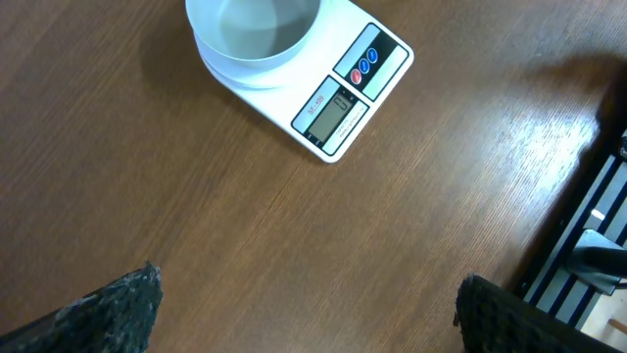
[request] Could you tell me how far to the left or right the blue button near (373, 55) is from the fingers in cm? A rough figure will do.
[reply] 6 cm to the right
[request] What is the remaining forward travel for the fingers to reach the blue button near (373, 55) in cm? A rough figure will do.
[reply] 29 cm
[request] Fingertips to the display: how far in cm? A rough figure will do.
[reply] 26 cm
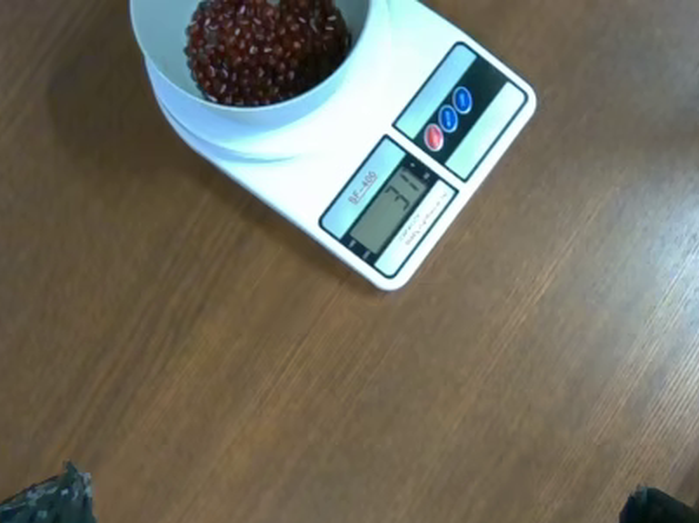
[request] Could you tell me how far to the left or right the bowl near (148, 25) is from the fingers in cm? A rough figure will do.
[reply] 11 cm to the left
[request] What is the remaining forward travel for the fingers to reach the blue button near (461, 96) in cm? A rough figure will do.
[reply] 29 cm
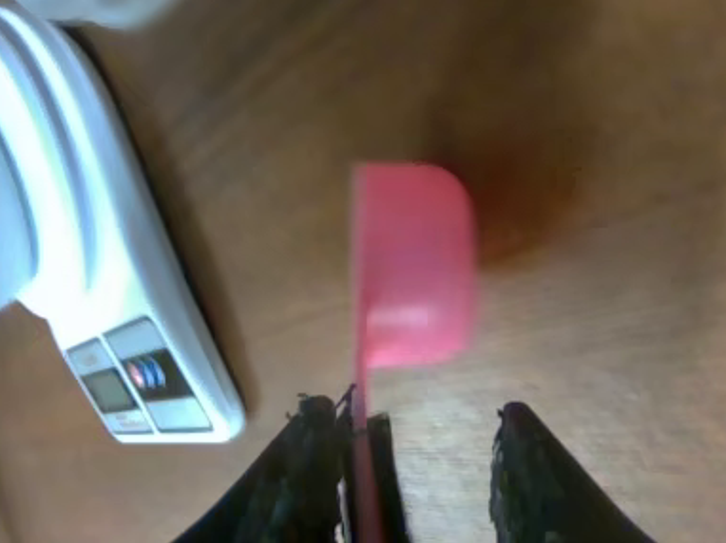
[request] What is the remaining forward travel for the fingers to reach the pink plastic measuring spoon in cm? A rough figure will do.
[reply] 4 cm
